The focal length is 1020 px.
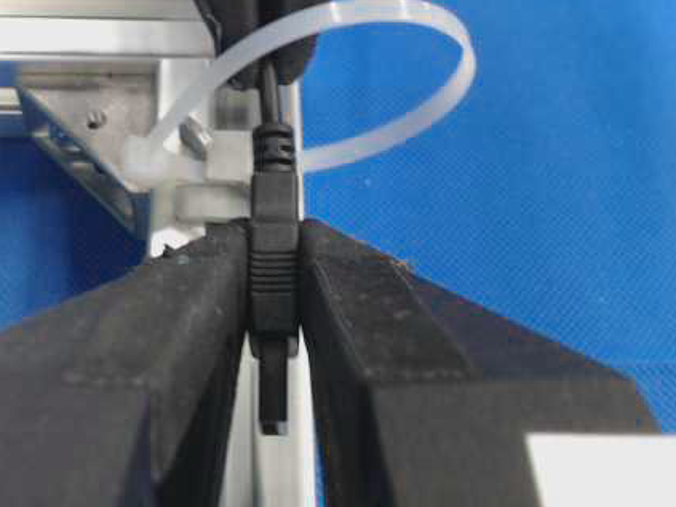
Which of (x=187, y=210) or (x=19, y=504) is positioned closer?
(x=19, y=504)

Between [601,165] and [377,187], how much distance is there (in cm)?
5.2

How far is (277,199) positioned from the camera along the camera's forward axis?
158 mm

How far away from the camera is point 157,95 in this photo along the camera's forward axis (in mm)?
202

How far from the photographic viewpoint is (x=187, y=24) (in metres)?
0.21

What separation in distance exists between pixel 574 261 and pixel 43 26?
0.12m

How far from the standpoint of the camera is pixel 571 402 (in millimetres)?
74

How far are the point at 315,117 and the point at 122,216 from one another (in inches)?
2.08

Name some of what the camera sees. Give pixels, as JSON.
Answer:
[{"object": "wire", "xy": [274, 251]}]

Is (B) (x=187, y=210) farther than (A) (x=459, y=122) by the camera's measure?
No

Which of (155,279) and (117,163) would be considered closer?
(155,279)

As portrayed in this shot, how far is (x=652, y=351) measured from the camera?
0.702ft

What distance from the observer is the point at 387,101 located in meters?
0.24

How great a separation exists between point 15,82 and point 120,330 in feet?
0.43

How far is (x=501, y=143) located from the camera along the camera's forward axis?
0.24 m

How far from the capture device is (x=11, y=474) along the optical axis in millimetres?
66

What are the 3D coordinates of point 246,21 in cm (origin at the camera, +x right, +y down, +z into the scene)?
(-1.5, -3.8, 16.5)

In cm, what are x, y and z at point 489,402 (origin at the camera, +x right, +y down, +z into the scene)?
(1.1, 1.1, 7.4)
